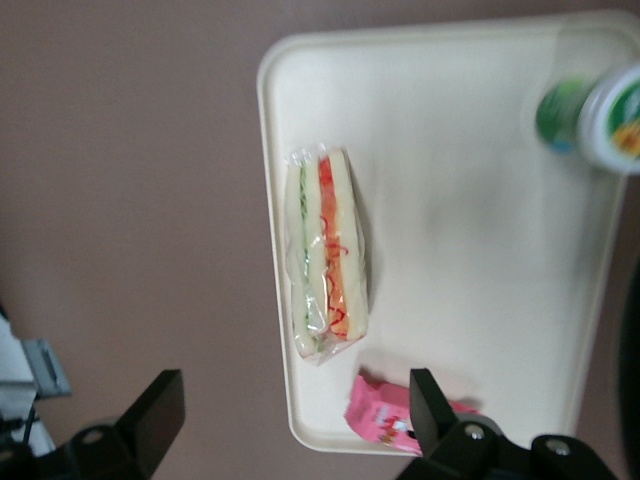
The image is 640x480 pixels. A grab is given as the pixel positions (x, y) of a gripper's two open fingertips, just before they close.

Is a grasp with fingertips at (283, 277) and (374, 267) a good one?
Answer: Yes

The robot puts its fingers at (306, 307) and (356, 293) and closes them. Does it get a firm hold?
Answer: No

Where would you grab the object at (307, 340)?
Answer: [[277, 273], [379, 263]]

